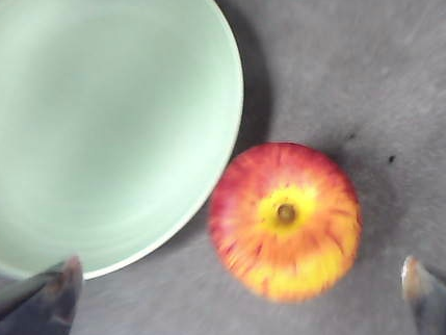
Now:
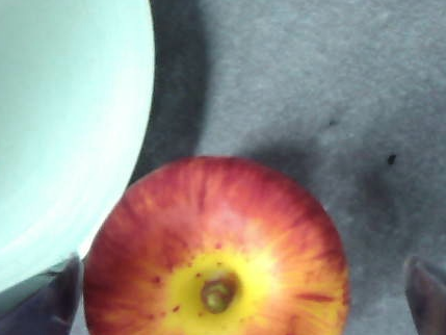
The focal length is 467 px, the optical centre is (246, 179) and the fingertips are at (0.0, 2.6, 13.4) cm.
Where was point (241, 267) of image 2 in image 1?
[299, 198]
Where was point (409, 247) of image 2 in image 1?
[403, 214]
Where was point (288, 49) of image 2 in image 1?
[323, 91]
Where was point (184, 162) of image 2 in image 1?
[267, 143]
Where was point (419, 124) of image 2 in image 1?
[409, 136]
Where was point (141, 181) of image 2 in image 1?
[244, 153]
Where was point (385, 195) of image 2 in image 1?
[387, 181]
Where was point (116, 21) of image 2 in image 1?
[218, 74]
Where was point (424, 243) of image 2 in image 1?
[413, 212]
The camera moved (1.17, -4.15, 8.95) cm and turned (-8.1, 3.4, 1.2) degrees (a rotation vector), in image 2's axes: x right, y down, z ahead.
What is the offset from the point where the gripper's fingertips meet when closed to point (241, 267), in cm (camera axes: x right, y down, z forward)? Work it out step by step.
Match in image 1: (299, 198)
Lens distortion: small
Corrected for the turn = (299, 198) rotated by (8.1, -3.4, -1.2) degrees = (271, 131)
Parallax in y = 131 - 267 = -136 px
Pixels from centre = 131 - 179 = -48 px
Depth = (focal length * move down - pixels from centre * move ahead) / parallax = (467 * (-4.15) - (-48) * 8.95) / (-136) = (-1938.05 - (-429.6)) / (-136) = -1508.45 / (-136) = 11.1 cm
Right of the camera = (x - centre x) * depth / focal length = (241 - 246) * 11.1 / 467 = -0.1 cm
Down from the camera = (y - centre y) * depth / focal length = (267 - 179) * 11.1 / 467 = 2.1 cm
From the fingertips = (right, down, depth) - fingertips = (-0.1, 2.1, 11.1) - (0.0, 2.6, 13.4) = (-0.1, -0.5, -2.3) cm
Would the fingertips close on that exact spot? maybe
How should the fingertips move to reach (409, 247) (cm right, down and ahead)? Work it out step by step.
Match in image 1: (403, 214)
Lens distortion: small
Corrected for the turn = (403, 214) rotated by (8.1, -3.4, -1.2) degrees = (373, 145)
Parallax in y = 145 - 247 = -102 px
Pixels from centre = 145 - 179 = -34 px
Depth = (focal length * move down - pixels from centre * move ahead) / parallax = (467 * (-4.15) - (-34) * 8.95) / (-102) = (-1938.05 - (-304.3)) / (-102) = -1633.75 / (-102) = 16.0 cm
Right of the camera = (x - centre x) * depth / focal length = (409 - 246) * 16.0 / 467 = 5.6 cm
Down from the camera = (y - centre y) * depth / focal length = (247 - 179) * 16.0 / 467 = 2.3 cm
From the fingertips = (right, down, depth) - fingertips = (5.6, 2.3, 16.0) - (0.0, 2.6, 13.4) = (5.6, -0.3, 2.6) cm
Would the fingertips close on that exact spot? no
